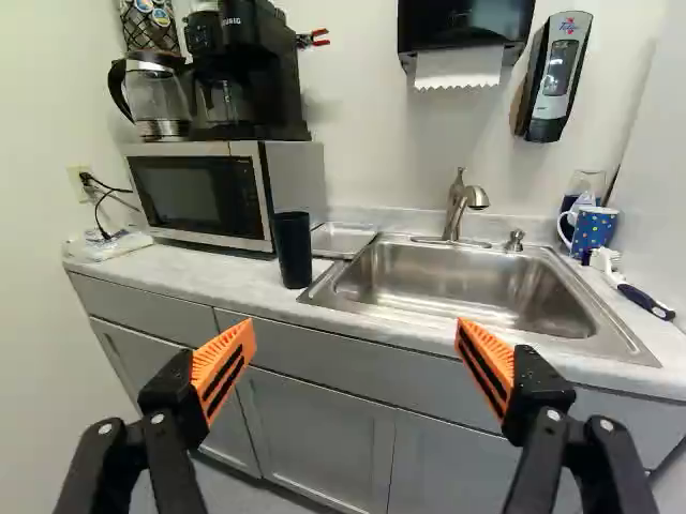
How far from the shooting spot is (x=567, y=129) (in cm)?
74.0

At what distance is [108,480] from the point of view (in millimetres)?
87

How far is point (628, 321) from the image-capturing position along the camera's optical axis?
47.0cm

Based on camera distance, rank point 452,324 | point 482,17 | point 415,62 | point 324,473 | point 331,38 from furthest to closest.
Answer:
point 331,38 > point 324,473 > point 415,62 > point 482,17 > point 452,324

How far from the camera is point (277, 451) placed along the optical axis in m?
0.81

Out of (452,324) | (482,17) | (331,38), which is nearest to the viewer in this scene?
(452,324)

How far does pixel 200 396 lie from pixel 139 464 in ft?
0.11

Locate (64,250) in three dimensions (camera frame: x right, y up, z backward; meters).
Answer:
(-0.913, 0.060, -0.788)

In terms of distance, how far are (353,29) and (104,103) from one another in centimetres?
86.4

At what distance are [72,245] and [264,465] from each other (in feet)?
3.08

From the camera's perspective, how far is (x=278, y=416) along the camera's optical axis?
0.71 meters

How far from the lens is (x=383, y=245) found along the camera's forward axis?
90.9 centimetres

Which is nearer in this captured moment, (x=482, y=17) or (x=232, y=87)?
(x=482, y=17)

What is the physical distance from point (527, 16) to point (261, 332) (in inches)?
35.72

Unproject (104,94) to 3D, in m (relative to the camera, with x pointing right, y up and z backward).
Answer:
(-0.830, 0.582, -0.823)

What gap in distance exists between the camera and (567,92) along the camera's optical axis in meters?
0.64

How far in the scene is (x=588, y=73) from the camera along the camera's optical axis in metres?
0.67

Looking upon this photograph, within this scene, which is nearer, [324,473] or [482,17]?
[482,17]

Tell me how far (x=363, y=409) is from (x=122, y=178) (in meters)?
1.14

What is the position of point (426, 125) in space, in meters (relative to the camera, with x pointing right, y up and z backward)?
(0.246, 0.482, -0.860)

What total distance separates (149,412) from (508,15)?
855 mm

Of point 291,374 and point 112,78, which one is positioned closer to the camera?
point 291,374

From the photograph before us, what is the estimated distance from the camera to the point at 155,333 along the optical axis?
29.29 inches
